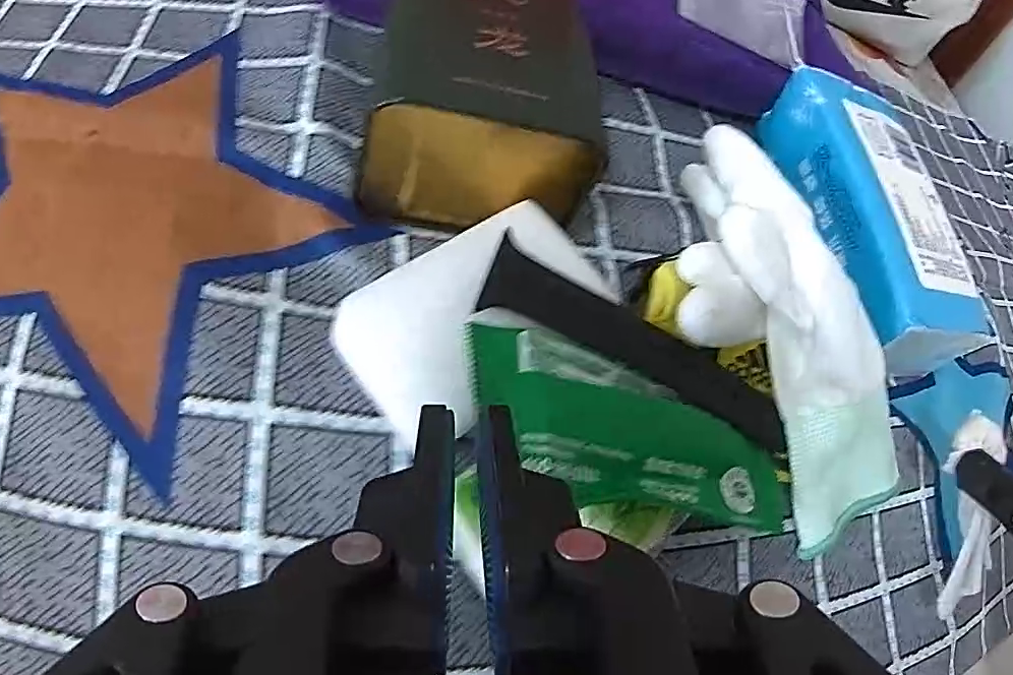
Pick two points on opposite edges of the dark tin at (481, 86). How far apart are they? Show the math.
Real span ≈ 7.6 cm
Endpoints: (376, 65), (600, 111)
Apparent span = √((600 - 376)² + (111 - 65)²) = 229 px
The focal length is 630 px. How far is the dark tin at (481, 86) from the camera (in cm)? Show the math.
Distance from the camera = focal length × real span / apparent span = 630 × 7.6 / 229 = 20.9 cm
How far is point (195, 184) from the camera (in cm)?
21.6
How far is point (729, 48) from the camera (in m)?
0.375
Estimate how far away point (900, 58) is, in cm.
50.8
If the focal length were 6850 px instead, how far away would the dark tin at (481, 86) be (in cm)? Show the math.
Distance from the camera = focal length × real span / apparent span = 6850 × 7.6 / 229 = 227.3 cm
